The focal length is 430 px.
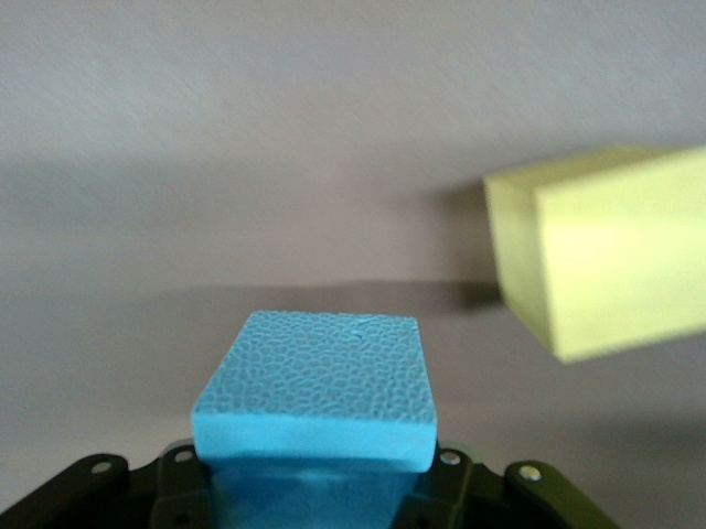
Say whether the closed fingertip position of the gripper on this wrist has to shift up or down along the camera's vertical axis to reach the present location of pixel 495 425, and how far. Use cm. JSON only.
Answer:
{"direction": "down", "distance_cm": 2.4}

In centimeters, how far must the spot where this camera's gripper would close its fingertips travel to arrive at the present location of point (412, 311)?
7.5

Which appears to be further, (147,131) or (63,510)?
(147,131)

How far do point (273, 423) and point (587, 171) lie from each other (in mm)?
135

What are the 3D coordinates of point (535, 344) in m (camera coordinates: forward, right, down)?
(0.220, 0.092, 0.039)

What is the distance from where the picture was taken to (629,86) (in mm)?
182

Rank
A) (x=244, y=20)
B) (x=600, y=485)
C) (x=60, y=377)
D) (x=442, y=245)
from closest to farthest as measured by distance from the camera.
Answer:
(x=244, y=20) → (x=442, y=245) → (x=60, y=377) → (x=600, y=485)

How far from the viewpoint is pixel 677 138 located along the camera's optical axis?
0.618 ft

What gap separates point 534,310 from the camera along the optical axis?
6.49 inches

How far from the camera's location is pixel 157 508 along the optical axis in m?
0.089

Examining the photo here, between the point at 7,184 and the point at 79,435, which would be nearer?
the point at 7,184

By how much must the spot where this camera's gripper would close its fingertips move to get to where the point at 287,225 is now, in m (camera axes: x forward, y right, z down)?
(0.036, -0.022, -0.083)

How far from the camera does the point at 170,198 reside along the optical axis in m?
0.196

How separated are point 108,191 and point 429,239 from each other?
0.150m

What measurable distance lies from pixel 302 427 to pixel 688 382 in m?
0.229

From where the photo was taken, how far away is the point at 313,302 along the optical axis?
0.695 ft

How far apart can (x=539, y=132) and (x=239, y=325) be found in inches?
6.61

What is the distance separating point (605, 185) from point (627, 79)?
3.20 inches

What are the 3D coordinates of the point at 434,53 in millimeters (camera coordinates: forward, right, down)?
(178, 32, -90)

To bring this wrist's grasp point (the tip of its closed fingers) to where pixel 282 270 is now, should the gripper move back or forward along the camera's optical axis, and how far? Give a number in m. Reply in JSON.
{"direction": "forward", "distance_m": 0.043}

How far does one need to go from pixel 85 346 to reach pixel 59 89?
0.123m

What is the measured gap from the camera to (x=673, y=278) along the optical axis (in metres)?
0.142

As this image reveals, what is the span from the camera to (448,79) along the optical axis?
0.593ft

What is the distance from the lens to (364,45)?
0.580 feet

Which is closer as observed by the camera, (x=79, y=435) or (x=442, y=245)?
(x=442, y=245)

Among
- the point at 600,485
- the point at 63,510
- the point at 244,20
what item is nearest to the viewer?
the point at 63,510

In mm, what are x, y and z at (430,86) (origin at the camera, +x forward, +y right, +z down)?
(181, 32, -78)
